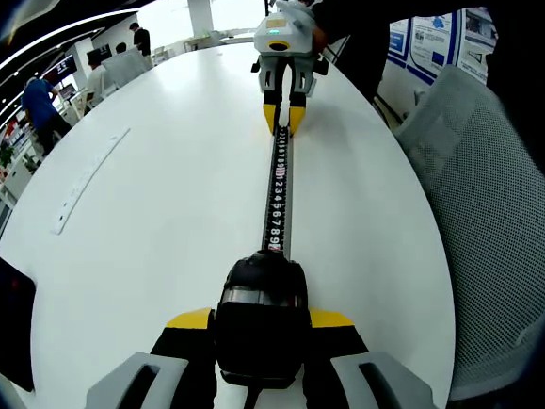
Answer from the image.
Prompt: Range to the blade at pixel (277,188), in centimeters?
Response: 22.8 cm.

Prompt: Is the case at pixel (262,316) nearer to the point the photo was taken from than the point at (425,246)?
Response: Yep.

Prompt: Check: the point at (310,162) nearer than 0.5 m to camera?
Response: Yep.

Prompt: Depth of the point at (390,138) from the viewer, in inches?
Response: 12.4 in.

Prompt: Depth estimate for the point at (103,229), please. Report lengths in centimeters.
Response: 20.3 cm.

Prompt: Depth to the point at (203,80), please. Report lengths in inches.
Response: 21.5 in.

